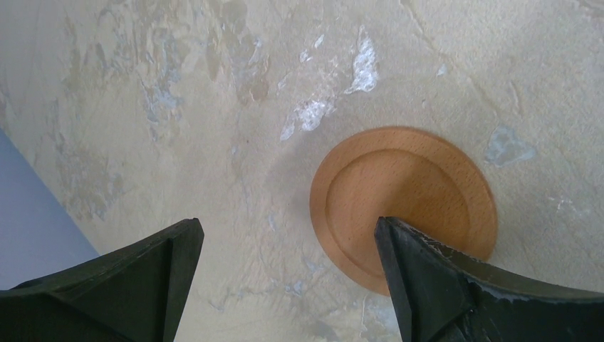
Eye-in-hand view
Q1. Exercise: find the lateral displacement from the fingertips to the tan coaster located at <395, 172>. Measure in m.
A1. 0.050 metres right, more or less.

Q2. Along the direction of approach, how far does the tan coaster located at <395, 172> lie ahead of the tips? Measure in m.
A2. About 0.018 metres along the axis.

